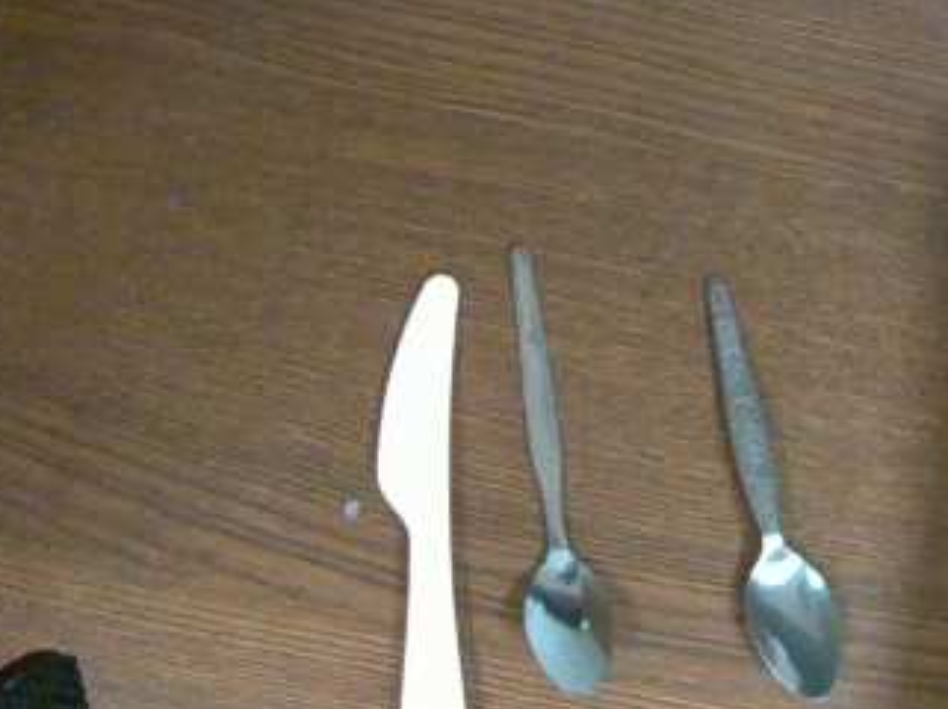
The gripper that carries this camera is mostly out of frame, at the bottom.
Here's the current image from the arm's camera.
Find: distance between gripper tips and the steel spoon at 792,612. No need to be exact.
221 millimetres

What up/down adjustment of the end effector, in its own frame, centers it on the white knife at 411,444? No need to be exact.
85 millimetres down

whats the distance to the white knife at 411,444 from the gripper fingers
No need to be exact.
213 millimetres

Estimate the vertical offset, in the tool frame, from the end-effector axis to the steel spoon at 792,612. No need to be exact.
128 millimetres down

